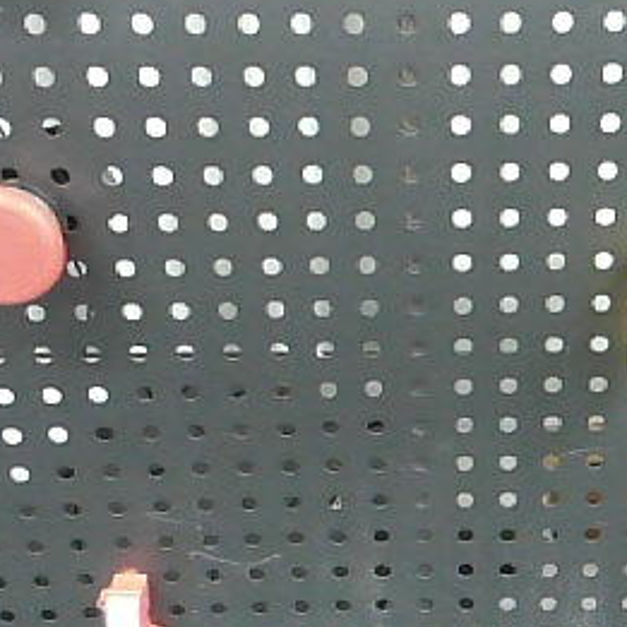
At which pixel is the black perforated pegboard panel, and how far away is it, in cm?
(277, 344), 40.5 cm
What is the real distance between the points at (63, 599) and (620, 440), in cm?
22.0
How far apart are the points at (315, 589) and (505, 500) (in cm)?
8.2
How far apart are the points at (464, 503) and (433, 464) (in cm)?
2.0
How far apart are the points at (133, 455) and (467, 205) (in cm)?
15.1
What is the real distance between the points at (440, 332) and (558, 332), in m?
0.04
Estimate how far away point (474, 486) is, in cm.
43.3
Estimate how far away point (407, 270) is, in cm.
39.5
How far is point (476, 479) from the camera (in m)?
0.43
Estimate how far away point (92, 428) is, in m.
0.42
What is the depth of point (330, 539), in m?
0.44
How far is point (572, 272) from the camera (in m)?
0.40
